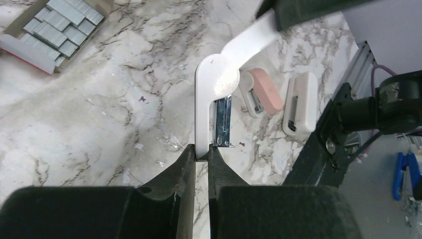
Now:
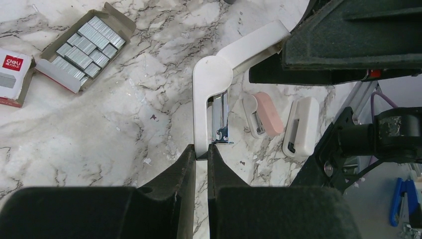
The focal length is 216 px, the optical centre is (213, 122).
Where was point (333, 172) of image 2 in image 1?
[335, 149]
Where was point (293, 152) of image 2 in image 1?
[294, 130]
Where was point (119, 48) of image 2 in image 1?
[97, 24]
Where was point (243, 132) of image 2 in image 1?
[240, 112]
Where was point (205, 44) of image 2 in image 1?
[193, 20]
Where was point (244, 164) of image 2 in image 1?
[243, 145]
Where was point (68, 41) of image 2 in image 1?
[36, 16]
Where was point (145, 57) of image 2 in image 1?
[127, 34]
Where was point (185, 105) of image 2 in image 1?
[176, 85]
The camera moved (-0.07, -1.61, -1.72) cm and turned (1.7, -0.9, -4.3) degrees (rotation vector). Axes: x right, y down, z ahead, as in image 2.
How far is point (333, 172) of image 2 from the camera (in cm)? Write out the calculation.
Match in image 1: (335, 149)
Lens distortion: small
Corrected for the turn = (335, 149) rotated by (-1.7, 0.9, 4.3) degrees = (337, 165)
Parallax in y = 165 - 172 = -7 px, too small to triangulate
Estimated depth ≈ 41.9 cm
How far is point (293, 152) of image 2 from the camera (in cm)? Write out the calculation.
Match in image 1: (294, 130)
Lens distortion: small
Corrected for the turn = (294, 130) rotated by (-1.7, 0.9, 4.3) degrees = (297, 143)
Parallax in y = 143 - 152 = -9 px, too small to triangulate
Estimated depth ≈ 35.3 cm
